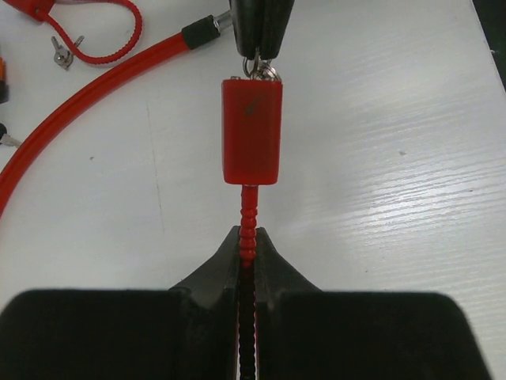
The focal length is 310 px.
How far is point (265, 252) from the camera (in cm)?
10.7
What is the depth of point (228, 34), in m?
0.23
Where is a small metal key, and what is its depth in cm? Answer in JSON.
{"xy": [64, 57], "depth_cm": 26.4}
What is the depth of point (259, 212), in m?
0.21
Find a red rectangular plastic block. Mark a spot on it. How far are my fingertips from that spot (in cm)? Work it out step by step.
Where the fingertips would meet: at (247, 232), depth ~ 14.9 cm
Red rectangular plastic block: at (251, 102), depth ~ 8.6 cm
Ahead = object depth - fingertip depth = 8.6 - 14.9 = -6.3 cm
Right of the fingertips ~ 0.3 cm
Down from the fingertips ~ -4.4 cm
Straight-line distance = sqrt(ahead**2 + right**2 + down**2) = sqrt((-6.3)**2 + 0.3**2 + (-4.4)**2) = 7.7 cm
